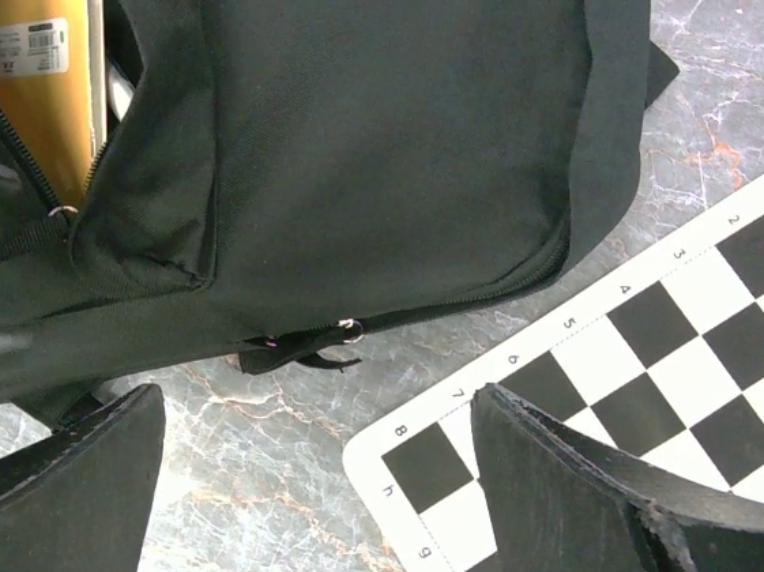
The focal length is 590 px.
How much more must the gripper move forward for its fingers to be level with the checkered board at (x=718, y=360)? 107mm
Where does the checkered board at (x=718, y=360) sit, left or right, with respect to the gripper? right
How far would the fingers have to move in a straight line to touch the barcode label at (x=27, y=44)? 200mm
